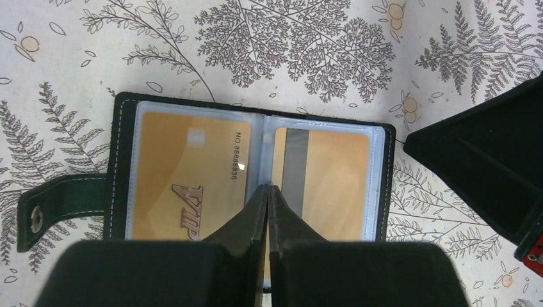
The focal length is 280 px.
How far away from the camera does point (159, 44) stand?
5.63 inches

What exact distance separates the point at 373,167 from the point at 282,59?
0.269ft

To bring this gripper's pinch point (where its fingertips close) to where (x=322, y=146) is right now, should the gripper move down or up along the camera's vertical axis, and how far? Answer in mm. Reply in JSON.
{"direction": "up", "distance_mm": 24}

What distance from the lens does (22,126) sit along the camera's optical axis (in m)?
0.131

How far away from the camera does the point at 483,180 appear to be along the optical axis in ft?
0.419

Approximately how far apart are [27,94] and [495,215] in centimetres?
22.2

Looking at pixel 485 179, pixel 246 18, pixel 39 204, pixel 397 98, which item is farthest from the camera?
pixel 397 98

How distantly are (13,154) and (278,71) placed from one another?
139 mm

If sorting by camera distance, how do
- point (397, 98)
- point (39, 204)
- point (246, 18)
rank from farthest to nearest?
point (397, 98), point (246, 18), point (39, 204)

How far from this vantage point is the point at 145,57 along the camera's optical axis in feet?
0.465

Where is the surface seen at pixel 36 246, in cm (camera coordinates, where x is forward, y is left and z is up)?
(13.3, 11.6, -4.4)

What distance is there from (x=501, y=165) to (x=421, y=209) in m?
0.068

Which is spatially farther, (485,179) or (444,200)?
(444,200)

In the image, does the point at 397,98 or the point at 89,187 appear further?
the point at 397,98

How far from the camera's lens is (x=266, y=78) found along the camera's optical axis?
15.6cm

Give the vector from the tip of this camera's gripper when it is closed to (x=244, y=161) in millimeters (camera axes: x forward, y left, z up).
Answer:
(-3, 13, 16)

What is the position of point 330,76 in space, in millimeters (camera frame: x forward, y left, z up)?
(164, -35, 48)

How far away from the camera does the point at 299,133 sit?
0.152 m

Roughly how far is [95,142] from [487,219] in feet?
0.614

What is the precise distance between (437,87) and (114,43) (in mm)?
194

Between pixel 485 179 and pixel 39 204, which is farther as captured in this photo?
pixel 485 179

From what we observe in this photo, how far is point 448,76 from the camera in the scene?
7.19 inches

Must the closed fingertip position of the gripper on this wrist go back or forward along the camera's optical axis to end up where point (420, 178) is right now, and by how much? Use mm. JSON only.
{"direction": "forward", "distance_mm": 31}

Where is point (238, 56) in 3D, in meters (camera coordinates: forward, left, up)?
(0.152, 0.019, 0.055)

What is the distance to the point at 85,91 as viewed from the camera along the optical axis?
136mm

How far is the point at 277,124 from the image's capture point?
0.150 metres

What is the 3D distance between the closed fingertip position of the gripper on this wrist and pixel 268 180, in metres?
0.006
